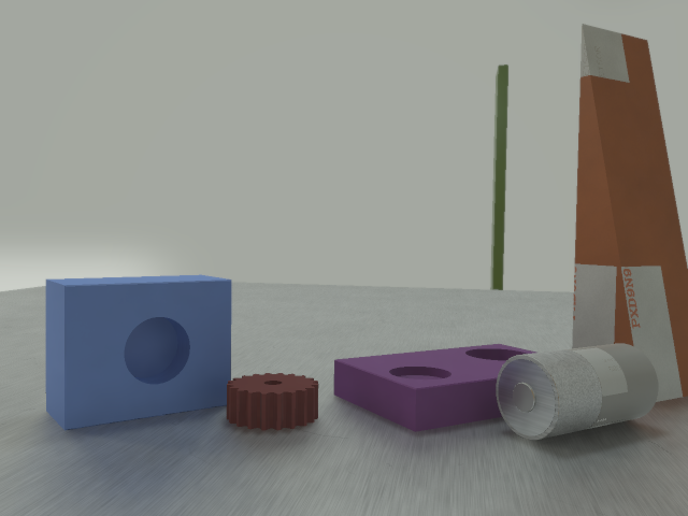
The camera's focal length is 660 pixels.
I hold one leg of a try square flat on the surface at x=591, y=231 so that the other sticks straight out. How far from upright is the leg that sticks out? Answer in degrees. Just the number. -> 90
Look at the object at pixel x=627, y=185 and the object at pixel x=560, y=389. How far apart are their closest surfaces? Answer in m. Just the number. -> 0.029
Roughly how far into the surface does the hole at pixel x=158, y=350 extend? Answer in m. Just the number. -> 0.014
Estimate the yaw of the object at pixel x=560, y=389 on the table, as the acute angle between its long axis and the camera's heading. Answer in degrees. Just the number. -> 59
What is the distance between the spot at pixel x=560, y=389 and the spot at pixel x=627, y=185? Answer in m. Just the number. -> 0.142
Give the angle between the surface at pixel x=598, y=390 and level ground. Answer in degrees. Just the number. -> 78
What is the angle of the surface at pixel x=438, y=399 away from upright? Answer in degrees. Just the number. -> 0
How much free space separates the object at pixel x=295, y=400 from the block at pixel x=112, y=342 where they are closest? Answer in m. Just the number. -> 0.008
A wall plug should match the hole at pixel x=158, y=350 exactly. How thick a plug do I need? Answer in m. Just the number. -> 0.029
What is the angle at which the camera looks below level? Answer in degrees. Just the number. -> 2
